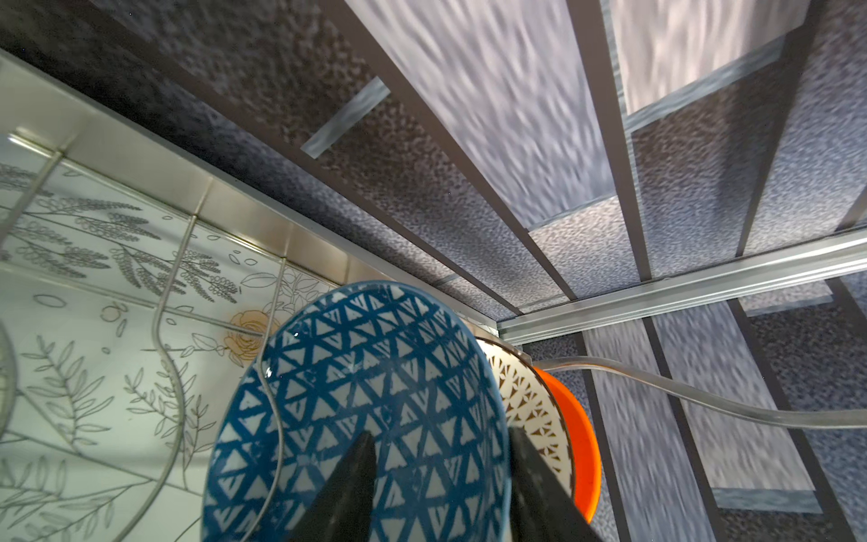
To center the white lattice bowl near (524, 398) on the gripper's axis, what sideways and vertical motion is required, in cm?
Go 4.9 centimeters right and 5.0 centimeters down.
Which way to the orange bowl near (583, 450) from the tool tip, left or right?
Easy: right.
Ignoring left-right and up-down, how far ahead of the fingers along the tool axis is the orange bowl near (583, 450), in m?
Around 0.065 meters to go.
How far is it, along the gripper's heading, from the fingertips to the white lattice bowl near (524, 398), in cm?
The white lattice bowl near (524, 398): 6.4 centimeters.
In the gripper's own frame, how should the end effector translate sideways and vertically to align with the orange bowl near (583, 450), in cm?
Move 9.2 centimeters right and 9.4 centimeters down.
